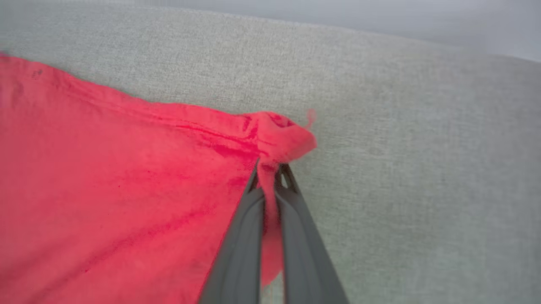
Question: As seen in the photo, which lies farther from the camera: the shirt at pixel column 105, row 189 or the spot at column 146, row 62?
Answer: spot at column 146, row 62

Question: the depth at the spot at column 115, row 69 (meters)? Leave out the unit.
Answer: 0.18

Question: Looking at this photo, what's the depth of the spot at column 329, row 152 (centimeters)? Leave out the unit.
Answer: 16

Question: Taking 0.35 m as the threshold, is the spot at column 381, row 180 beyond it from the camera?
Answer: No

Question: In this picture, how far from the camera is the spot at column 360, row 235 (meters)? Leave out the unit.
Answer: 0.15

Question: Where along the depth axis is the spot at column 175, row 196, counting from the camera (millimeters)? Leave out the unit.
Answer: 152

